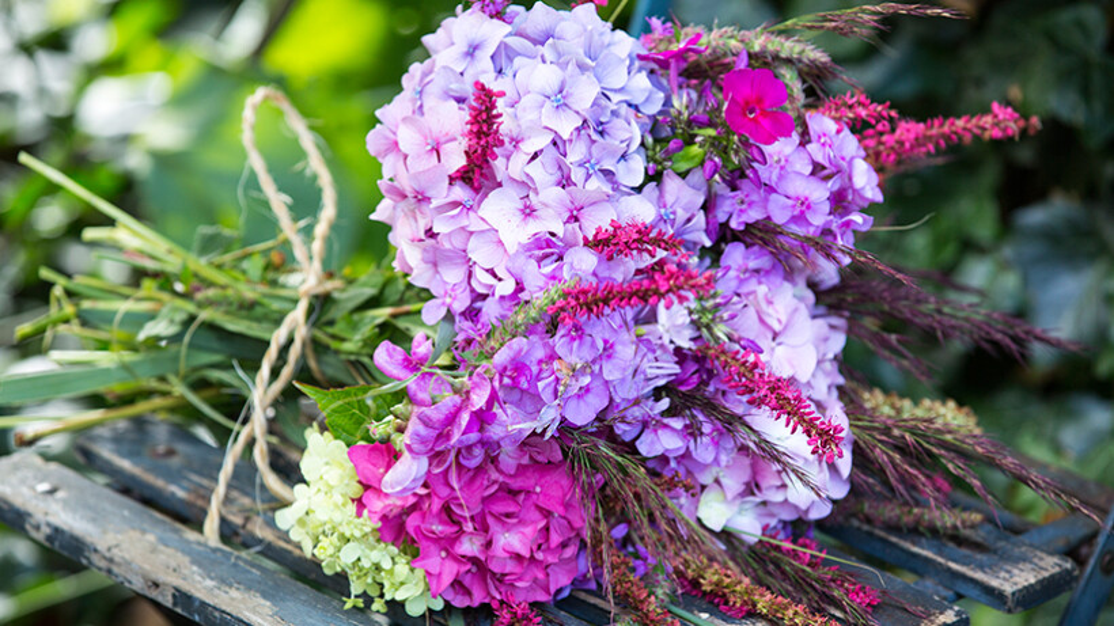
**Question:** Tell me which of the twine and the pink hydrangea at (500, 527) is more distant from the lens.
**Answer:** Looks like the twine.

**Question:** how far apart the ornamental grass plume at (923, 318) and the pink astilbe plume at (914, 133)
Round it.
**Answer:** Straight line: 12 centimeters.

**Question:** Looking at the picture, what's the actual width of the pink astilbe plume at (914, 133)? Round it.
**Answer:** Looks like 2 centimeters.

**Question:** Depth reading at the ornamental grass plume at (923, 318)? Round it.
**Answer:** 82 centimeters.

**Question:** Exceeds 4 centimeters in width: the ornamental grass plume at (923, 318)? Return a boolean.
**Answer:** true

**Question:** Depth to the pink astilbe plume at (914, 133), please. Round it.
**Answer:** About 78 centimeters.

